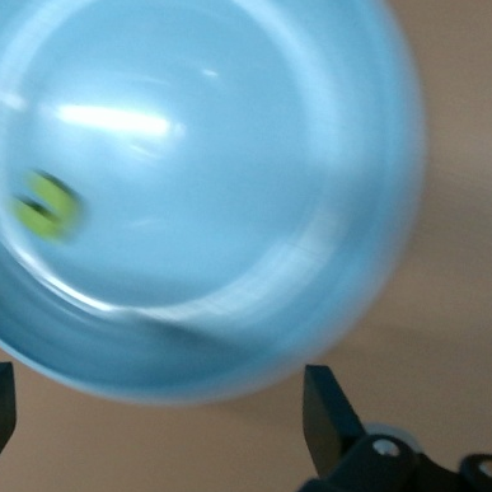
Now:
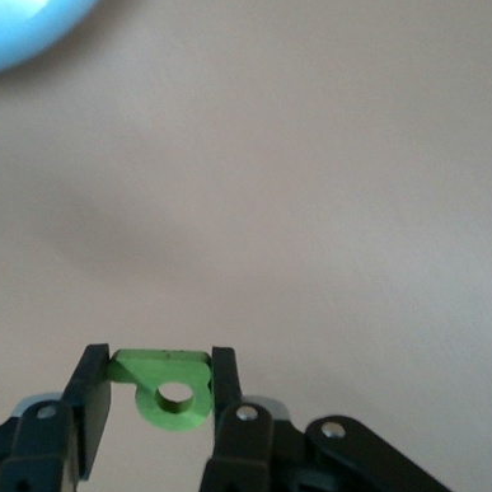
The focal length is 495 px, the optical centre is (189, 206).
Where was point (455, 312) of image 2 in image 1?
out of view
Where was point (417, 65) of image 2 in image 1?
out of view
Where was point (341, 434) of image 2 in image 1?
on the gripper
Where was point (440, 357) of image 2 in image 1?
out of view
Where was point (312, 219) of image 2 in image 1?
out of view
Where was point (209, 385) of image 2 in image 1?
on the gripper
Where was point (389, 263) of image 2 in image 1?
out of view
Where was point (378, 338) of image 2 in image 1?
out of view
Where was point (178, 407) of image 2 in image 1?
moved
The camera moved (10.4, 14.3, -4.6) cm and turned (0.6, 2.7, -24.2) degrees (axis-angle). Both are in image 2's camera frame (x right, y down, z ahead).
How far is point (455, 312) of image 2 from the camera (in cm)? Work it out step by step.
Same point in image 1: out of view, so can't triangulate
Estimated depth ≈ 24.6 cm
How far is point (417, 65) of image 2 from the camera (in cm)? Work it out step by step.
Same point in image 1: out of view, so can't triangulate
Estimated depth ≈ 24.2 cm
